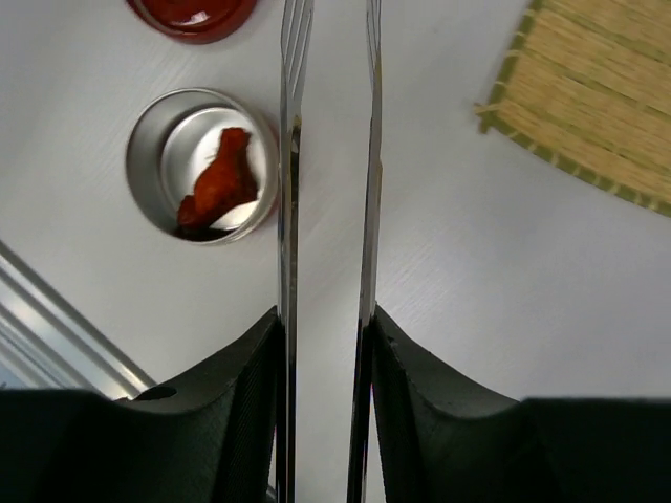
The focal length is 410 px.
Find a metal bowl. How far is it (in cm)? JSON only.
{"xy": [173, 144], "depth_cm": 33.0}
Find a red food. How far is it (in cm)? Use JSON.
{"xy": [226, 186], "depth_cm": 29.6}
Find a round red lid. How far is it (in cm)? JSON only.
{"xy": [196, 21], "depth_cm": 31.5}
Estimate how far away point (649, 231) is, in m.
0.311
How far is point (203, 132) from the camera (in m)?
0.330
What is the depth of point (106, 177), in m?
0.356
